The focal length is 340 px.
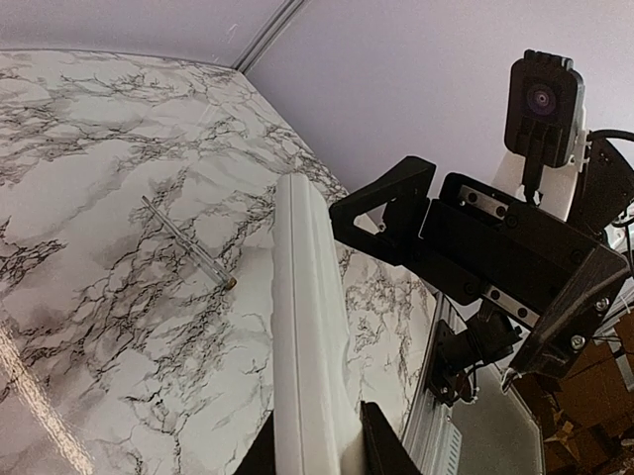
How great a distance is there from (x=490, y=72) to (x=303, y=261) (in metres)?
0.658

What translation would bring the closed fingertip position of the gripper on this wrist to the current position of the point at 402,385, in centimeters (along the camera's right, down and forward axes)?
(10.9, 14.2, 33.5)

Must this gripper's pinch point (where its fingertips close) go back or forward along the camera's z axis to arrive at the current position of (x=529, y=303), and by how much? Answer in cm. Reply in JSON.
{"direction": "forward", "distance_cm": 6.4}

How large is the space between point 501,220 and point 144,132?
1.318 ft

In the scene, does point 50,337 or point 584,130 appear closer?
point 584,130

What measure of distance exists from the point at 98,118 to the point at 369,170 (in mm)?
538

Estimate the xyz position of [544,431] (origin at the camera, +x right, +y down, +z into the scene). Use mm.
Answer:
(1327, 1124, 1484)

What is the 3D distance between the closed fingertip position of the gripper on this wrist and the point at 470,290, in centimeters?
11.7

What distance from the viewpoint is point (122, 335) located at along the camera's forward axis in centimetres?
21.9

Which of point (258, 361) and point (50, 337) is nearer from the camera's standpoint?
point (50, 337)

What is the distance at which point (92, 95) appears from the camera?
330 mm

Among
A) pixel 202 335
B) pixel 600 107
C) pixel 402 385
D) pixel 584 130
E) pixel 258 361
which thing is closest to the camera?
pixel 584 130

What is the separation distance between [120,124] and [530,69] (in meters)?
0.415

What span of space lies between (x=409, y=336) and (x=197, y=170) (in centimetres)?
40.5

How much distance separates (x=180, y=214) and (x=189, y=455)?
0.240m

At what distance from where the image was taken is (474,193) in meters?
0.182

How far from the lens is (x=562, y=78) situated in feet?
0.365

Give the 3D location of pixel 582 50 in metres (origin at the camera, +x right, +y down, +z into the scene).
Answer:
(0.519, -0.386, 0.449)

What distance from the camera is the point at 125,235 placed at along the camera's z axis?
27.2 centimetres

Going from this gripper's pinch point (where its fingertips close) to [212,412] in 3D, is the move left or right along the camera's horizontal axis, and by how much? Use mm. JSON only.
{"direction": "left", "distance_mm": 89}

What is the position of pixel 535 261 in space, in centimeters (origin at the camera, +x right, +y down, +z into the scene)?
(11.2, 0.9, 15.2)

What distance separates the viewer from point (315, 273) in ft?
0.322

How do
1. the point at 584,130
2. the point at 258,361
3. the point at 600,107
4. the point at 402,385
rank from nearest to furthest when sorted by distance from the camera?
the point at 584,130 < the point at 258,361 < the point at 402,385 < the point at 600,107

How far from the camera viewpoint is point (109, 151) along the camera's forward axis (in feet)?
1.010

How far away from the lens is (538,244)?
145mm

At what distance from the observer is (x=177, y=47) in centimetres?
54.1

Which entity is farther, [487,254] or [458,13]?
[458,13]
